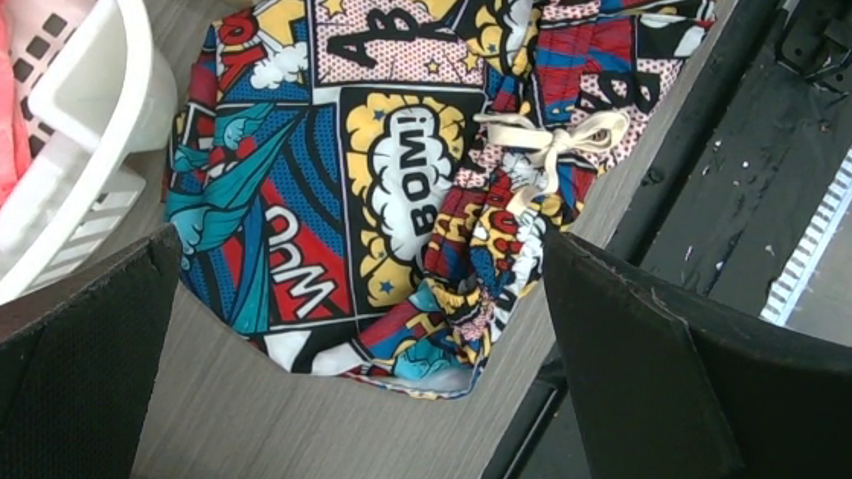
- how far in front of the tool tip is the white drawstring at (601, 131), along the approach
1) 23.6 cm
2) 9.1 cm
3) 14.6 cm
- 1)
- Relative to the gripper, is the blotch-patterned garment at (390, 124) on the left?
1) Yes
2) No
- 2)
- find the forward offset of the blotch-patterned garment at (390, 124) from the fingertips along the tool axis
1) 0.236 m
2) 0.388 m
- 1)
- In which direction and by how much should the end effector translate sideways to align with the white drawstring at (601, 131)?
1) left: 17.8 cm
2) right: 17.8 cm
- 2)
